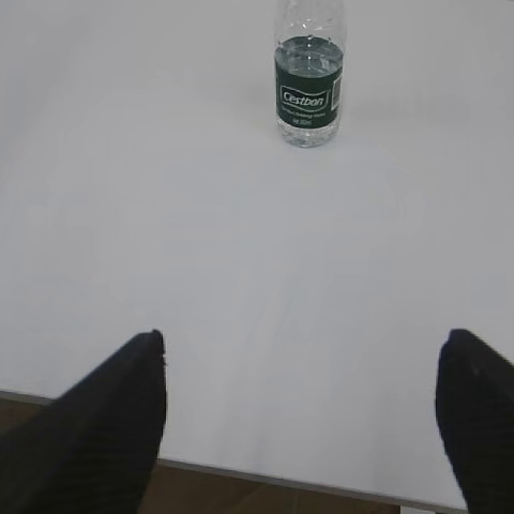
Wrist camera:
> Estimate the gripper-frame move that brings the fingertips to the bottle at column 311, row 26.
right 1.7 cm / up 5.3 cm / forward 33.6 cm
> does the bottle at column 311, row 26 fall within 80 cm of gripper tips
yes
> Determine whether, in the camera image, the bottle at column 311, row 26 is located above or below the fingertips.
above
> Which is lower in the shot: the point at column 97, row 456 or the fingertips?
the point at column 97, row 456
